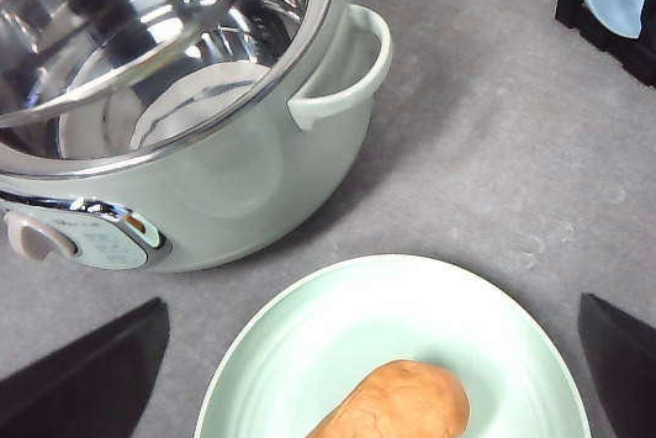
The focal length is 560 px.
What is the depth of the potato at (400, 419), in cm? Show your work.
Physical size ~ 6.8 cm
Endpoints: (323, 419), (467, 419)
Size in the image = 467 - 323 = 144 px
Depth = focal length * physical size / size in the image = 560 * 6.8 / 144 = 26.4 cm
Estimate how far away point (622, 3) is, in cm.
38.1
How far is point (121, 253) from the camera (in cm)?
30.0
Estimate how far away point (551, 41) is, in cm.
42.8
